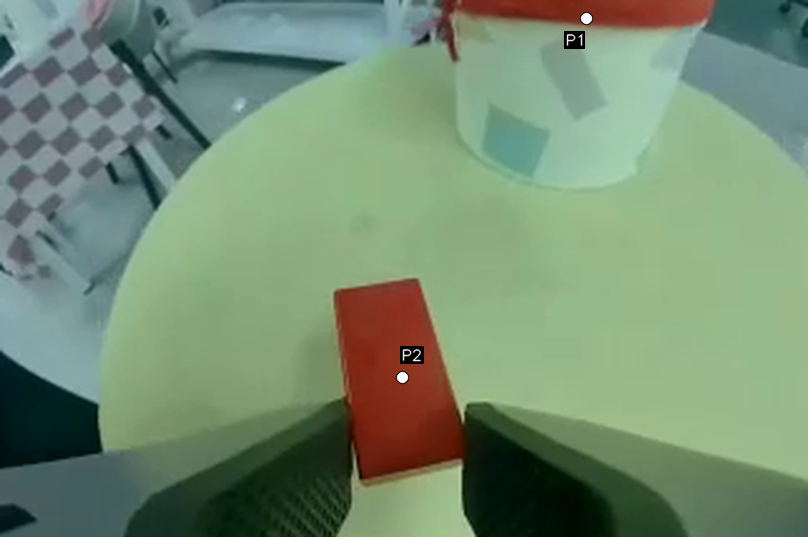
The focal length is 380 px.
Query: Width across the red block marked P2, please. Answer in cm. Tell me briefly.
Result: About 3.5cm, judging by the image.
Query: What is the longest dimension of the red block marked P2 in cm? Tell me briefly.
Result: Best guess, 6.6cm.
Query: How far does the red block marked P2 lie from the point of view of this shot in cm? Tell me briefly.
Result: Roughly 12.0cm from the viewpoint.
